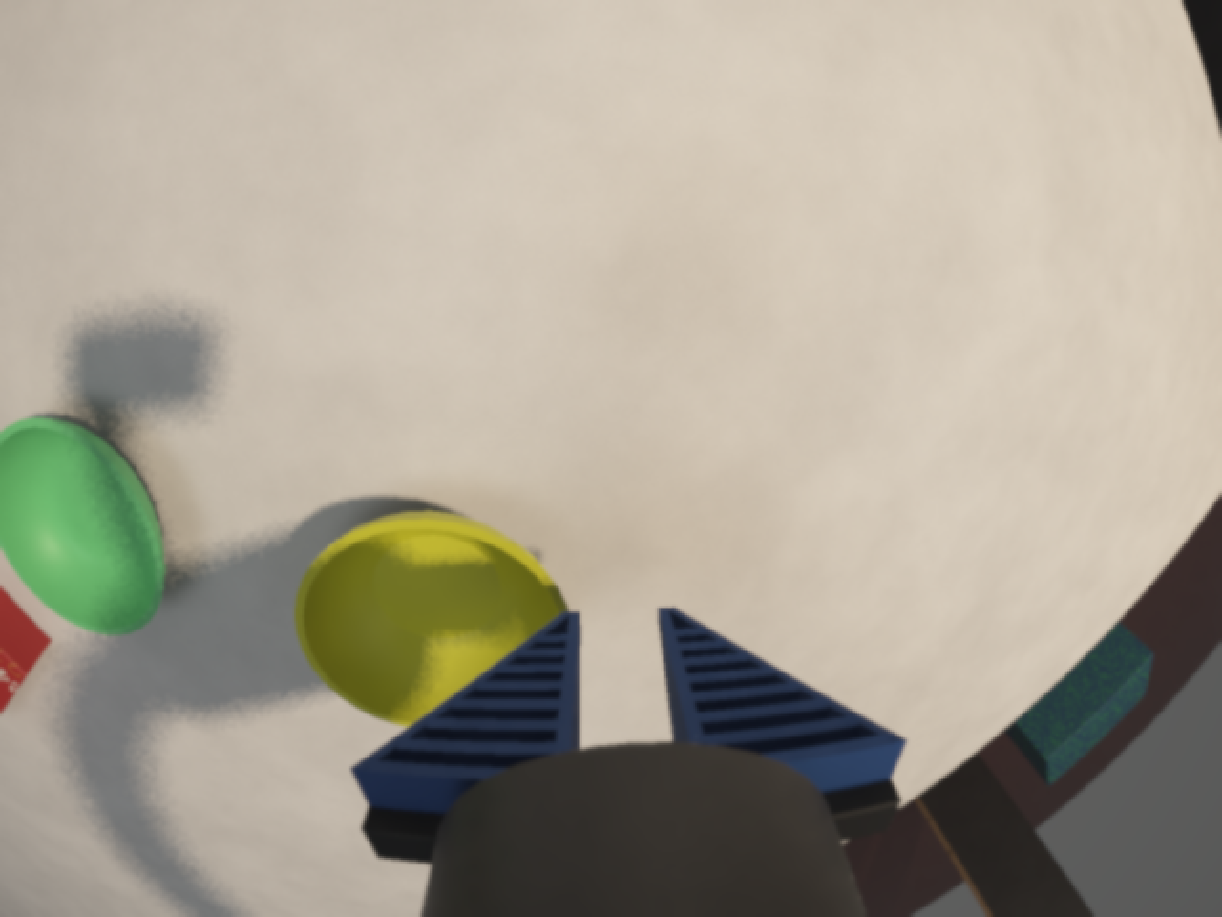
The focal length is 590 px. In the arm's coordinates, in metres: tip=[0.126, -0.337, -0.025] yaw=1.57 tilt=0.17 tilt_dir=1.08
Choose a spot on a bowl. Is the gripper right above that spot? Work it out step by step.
Bowl: pixel (419, 610)
Spot straight below the gripper: (588, 515)
Error right in the picture ≈ -0.061 m
Error up in the picture ≈ -0.028 m
Picture right, in the arm's axes = (cos(yaw), sin(yaw)) = (cos(1.57), sin(1.57)) = (0.001, 1.000)
Picture up, in the arm's axes = (-sin(yaw), cos(yaw)) = (-1.000, 0.001)
Move = error right * picture right + error up * picture up = -0.061 * (0.001, 1.000) + (-0.028) * (-1.000, 0.001) = (0.028, -0.061) m
New position = tip + move = (0.126, -0.337) + (0.028, -0.061) = (0.154, -0.398) m
Distance to move = sqrt(0.028^2 + (-0.061)^2) = 0.067 m
Lined up (within 0.02 m)? 0.067 >= 0.02, so no
